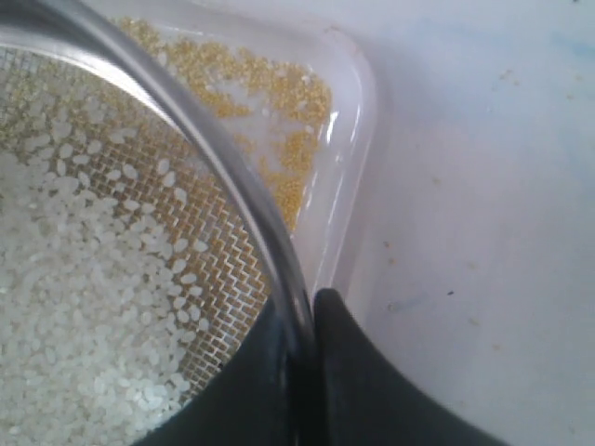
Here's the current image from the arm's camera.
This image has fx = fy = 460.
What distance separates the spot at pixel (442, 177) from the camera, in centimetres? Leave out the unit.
15.8
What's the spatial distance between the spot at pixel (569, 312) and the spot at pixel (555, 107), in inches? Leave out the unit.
2.8
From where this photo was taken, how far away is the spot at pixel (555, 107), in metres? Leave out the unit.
0.155
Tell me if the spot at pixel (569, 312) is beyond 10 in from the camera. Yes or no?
No.
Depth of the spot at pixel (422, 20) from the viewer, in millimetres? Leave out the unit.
155
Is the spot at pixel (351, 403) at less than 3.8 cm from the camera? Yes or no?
No.
